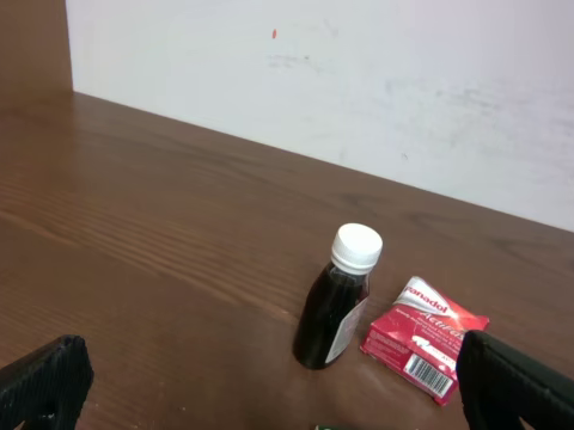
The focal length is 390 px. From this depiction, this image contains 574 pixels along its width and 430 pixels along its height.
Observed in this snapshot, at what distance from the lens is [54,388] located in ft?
0.26

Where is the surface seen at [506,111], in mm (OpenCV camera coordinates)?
(289, -137, 528)

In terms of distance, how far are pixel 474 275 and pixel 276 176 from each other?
0.902 ft

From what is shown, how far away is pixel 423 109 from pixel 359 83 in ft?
0.32

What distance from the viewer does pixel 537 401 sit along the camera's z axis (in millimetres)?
71

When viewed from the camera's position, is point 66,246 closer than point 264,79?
Yes

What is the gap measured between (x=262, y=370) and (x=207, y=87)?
1.534 feet

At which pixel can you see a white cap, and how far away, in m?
[358,247], 0.243 m

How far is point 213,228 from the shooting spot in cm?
41.6

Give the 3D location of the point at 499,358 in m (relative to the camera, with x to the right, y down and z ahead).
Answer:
(0.043, 0.030, 0.082)

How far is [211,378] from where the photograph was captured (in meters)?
0.27

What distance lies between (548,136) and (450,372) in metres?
0.41

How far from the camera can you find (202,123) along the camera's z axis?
0.64m

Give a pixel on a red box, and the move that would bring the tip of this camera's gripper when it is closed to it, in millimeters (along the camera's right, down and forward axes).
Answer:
(423, 338), offset (108, 58, 198)

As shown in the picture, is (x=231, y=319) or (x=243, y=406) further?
(x=231, y=319)

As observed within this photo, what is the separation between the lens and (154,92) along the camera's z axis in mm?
635

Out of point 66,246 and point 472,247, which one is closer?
point 66,246

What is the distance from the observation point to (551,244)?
1.772 ft

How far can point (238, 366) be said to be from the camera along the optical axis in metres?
0.28
